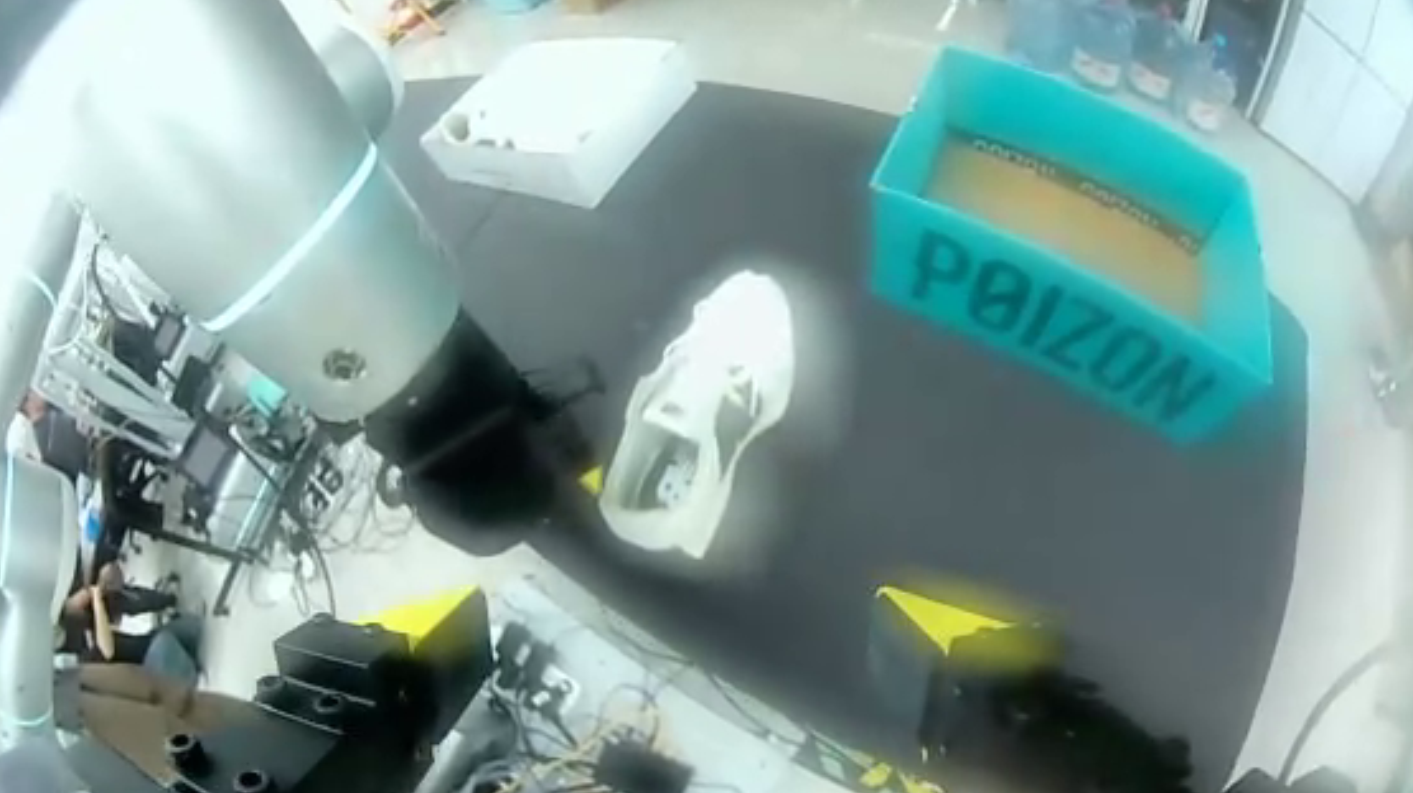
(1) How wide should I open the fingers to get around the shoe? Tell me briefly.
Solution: Width-wise, the shoe comes in at 11.4 centimetres.
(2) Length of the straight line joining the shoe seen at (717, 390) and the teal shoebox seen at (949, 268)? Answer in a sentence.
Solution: The segment joining the shoe seen at (717, 390) and the teal shoebox seen at (949, 268) has a length of 23.5 centimetres.
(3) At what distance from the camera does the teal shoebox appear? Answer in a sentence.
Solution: By my estimate, the teal shoebox is 42.5 centimetres from the camera.
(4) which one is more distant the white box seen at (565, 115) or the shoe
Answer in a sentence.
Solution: Comparing the white box seen at (565, 115) with the shoe, the object at greater depth is the white box.
